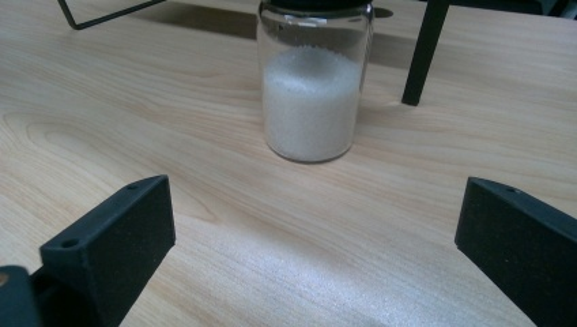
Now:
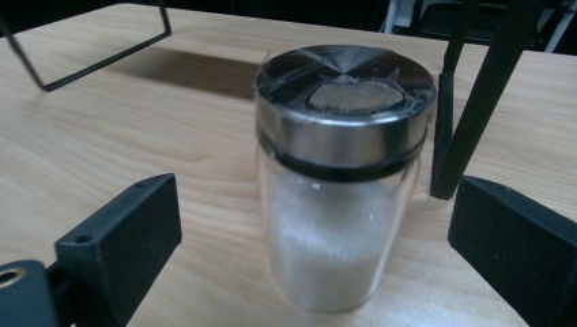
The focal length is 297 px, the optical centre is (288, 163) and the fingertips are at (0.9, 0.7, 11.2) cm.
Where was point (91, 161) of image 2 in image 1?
[120, 75]
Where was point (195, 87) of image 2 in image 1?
[207, 30]
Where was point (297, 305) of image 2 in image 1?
[284, 159]
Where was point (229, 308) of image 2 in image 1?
[230, 160]
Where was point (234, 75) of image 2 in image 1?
[241, 23]
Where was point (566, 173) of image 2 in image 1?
[520, 94]
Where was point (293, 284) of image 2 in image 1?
[281, 130]
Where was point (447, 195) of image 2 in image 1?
[414, 102]
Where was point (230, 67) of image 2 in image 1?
[239, 17]
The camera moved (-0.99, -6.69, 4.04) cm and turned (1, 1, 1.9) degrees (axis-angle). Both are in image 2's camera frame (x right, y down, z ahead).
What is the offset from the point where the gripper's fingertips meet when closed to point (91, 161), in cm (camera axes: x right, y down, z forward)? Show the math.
In image 1: (120, 75)
Lens distortion: small
Corrected for the turn = (120, 75) rotated by (-1, -1, -1.9) degrees = (111, 85)
Disparity in y = 85 - 161 = -76 px
Pixels from centre = 85 - 163 = -78 px
Depth = (focal length * move down - pixels from centre * move ahead) / disparity = (297 * (-6.69) - (-78) * 4.04) / (-76) = (-1986.93 - (-315.12)) / (-76) = -1671.81 / (-76) = 22.0 cm
Right of the camera = (x - centre x) * depth / focal length = (91 - 288) * 22.0 / 297 = -14.6 cm
Down from the camera = (y - centre y) * depth / focal length = (161 - 163) * 22.0 / 297 = -0.1 cm
From the fingertips = (right, down, depth) - fingertips = (-14.6, -0.1, 22.0) - (0.9, 0.7, 11.2) = (-15.5, -0.8, 10.8) cm
Is that point where the fingertips would close? no
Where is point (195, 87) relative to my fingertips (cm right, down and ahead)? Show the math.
In image 1: (207, 30)
Lens distortion: small
Corrected for the turn = (207, 30) rotated by (-1, -1, -1.9) degrees = (198, 38)
Disparity in y = 38 - 87 = -49 px
Pixels from centre = 38 - 163 = -125 px
Depth = (focal length * move down - pixels from centre * move ahead) / disparity = (297 * (-6.69) - (-125) * 4.04) / (-49) = (-1986.93 - (-505)) / (-49) = -1481.93 / (-49) = 30.2 cm
Right of the camera = (x - centre x) * depth / focal length = (195 - 288) * 30.2 / 297 = -9.5 cm
Down from the camera = (y - centre y) * depth / focal length = (87 - 163) * 30.2 / 297 = -7.7 cm
From the fingertips = (right, down, depth) - fingertips = (-9.5, -7.7, 30.2) - (0.9, 0.7, 11.2) = (-10.4, -8.4, 19.0) cm
Is that point where the fingertips would close? no
